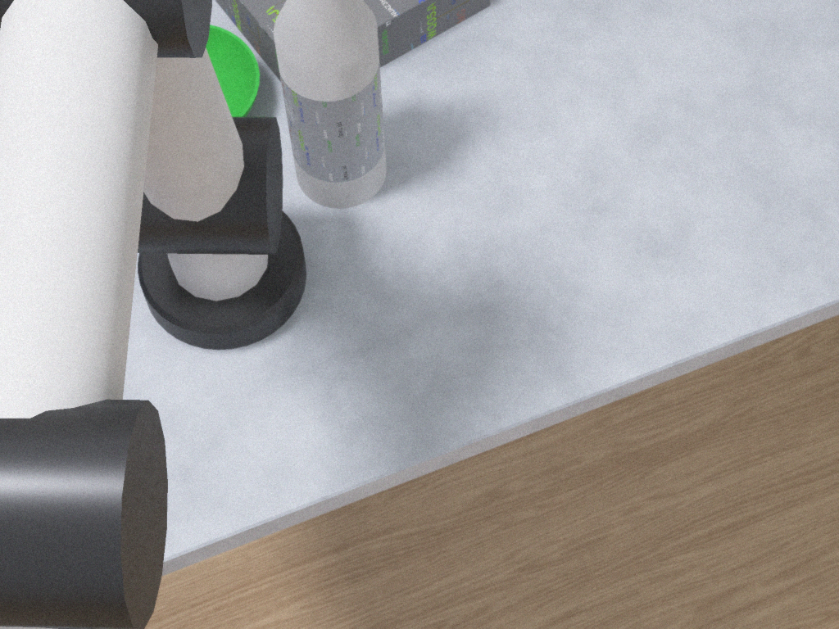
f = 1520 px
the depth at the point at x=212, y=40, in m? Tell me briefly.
About 1.303 meters.
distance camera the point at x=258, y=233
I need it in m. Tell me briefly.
Roughly 1.067 meters from the viewpoint.
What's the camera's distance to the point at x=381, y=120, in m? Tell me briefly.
About 1.195 meters from the camera.
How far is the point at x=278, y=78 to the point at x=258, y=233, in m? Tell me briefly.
Roughly 0.288 meters.
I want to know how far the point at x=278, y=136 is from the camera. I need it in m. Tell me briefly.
1.116 meters or so.
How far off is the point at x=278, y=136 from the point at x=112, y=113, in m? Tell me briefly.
About 0.414 meters apart.
